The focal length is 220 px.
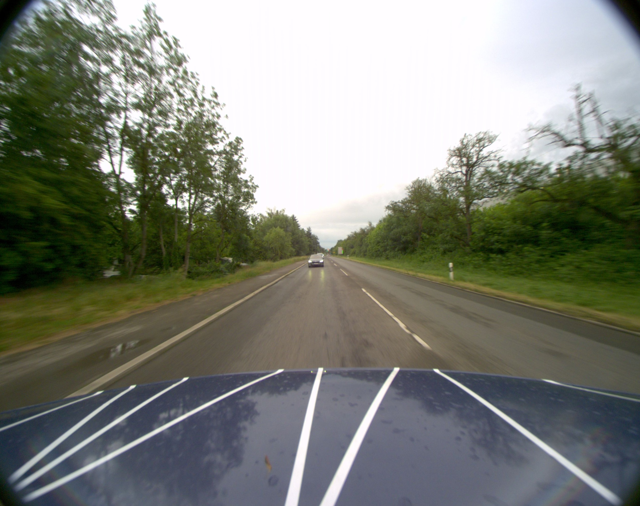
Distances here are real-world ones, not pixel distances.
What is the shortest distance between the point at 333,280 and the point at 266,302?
20.1 ft

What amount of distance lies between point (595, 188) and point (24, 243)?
19.1 meters

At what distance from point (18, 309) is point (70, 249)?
2678mm

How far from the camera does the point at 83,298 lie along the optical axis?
6.47 meters

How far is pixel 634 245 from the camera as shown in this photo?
863 cm

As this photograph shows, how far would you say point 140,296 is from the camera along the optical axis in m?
7.23

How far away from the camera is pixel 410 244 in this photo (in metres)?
30.6

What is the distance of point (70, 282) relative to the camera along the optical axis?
881cm

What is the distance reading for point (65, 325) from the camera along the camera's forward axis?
482cm

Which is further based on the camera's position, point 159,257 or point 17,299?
point 159,257

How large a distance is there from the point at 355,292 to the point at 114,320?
7349mm

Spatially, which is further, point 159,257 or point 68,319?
point 159,257

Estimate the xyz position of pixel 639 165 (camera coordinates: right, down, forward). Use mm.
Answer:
(11733, -3319, 8295)

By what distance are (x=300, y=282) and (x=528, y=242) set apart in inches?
513

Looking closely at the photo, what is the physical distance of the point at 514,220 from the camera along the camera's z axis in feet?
45.1

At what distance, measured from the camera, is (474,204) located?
1922cm

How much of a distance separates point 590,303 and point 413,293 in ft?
16.2

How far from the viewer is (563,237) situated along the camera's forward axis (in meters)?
11.5

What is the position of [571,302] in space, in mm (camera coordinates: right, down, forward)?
(7944, 1488, 7123)

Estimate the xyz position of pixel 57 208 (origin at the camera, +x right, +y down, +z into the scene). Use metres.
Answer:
(-7.09, -1.27, 6.05)

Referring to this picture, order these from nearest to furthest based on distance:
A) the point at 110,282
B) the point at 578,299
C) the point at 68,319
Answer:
the point at 68,319, the point at 578,299, the point at 110,282

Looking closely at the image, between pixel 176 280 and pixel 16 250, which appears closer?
pixel 16 250

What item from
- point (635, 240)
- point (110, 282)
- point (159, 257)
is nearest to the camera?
point (635, 240)
